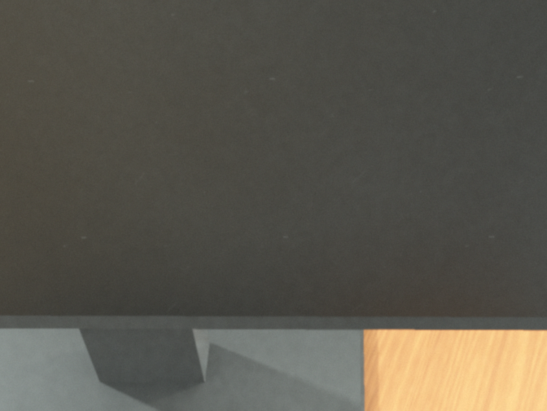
Input: Does the spot at [45, 279] or the spot at [207, 338] sit farther from the camera?
Output: spot at [207, 338]
Input: Which is further into the scene, the spot at [234, 219] or the spot at [356, 334]?
Output: spot at [356, 334]
Input: What's the camera depth reading for the spot at [458, 339], in centimeters?
Output: 49.3
Input: From this vantage point, how far off is the spot at [215, 129], in centimeters?
Output: 32.7
Input: Estimate the distance between the camera and the spot at [307, 37]. Answer in centimeters.
Output: 29.4
Input: Give an estimate of the distance between the spot at [45, 279] and the spot at [215, 129]. Answer in centimeters.
Output: 12.1
